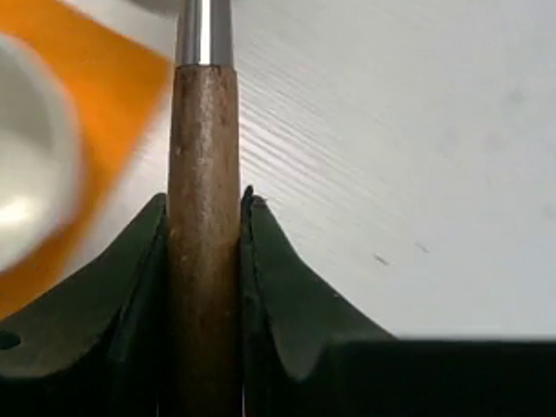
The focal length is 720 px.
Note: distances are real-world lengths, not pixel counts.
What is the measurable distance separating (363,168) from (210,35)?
24.3 centimetres

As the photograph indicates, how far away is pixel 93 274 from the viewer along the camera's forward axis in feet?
0.331

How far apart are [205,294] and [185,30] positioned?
43mm

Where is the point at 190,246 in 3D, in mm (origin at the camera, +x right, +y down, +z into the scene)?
(-14, 6, 111)

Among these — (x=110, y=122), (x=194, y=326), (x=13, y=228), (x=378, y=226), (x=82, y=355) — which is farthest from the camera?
(x=378, y=226)

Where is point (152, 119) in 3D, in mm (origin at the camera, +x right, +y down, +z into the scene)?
(-59, -42, 329)

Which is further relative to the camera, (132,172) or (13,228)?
(132,172)

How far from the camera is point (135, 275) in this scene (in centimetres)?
10.0

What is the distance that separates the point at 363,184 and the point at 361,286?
4.9 cm

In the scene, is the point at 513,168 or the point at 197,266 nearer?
the point at 197,266

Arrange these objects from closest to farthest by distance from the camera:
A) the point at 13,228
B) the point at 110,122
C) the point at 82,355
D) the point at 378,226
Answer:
the point at 82,355 < the point at 13,228 < the point at 110,122 < the point at 378,226

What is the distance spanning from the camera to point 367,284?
0.352m

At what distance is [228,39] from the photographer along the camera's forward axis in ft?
0.388

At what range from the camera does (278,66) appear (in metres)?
0.345

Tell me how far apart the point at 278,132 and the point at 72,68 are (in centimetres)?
10.2

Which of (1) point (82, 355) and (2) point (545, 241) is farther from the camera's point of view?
(2) point (545, 241)

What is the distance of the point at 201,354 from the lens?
10.5 centimetres

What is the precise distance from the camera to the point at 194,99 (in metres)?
0.115

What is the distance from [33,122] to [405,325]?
0.211 meters

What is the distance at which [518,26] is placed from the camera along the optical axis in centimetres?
36.8

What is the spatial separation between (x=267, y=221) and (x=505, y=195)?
26.3cm

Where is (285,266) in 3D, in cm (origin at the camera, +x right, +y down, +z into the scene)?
(0.1, 0.8, 10.6)

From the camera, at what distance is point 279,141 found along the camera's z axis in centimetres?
34.5
